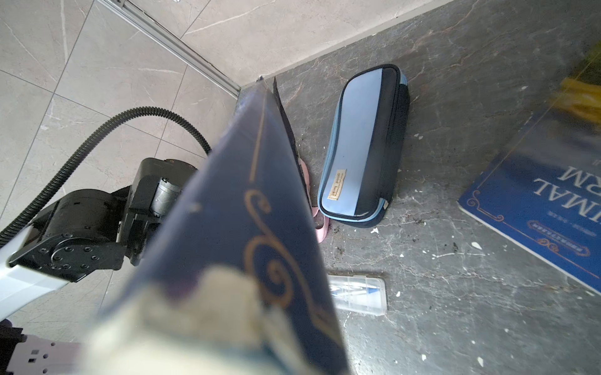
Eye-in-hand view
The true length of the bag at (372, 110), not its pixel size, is 9 in.
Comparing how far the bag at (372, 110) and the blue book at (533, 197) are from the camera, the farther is the bag.
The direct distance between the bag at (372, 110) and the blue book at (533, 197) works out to 8 in.
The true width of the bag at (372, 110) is 5 in.
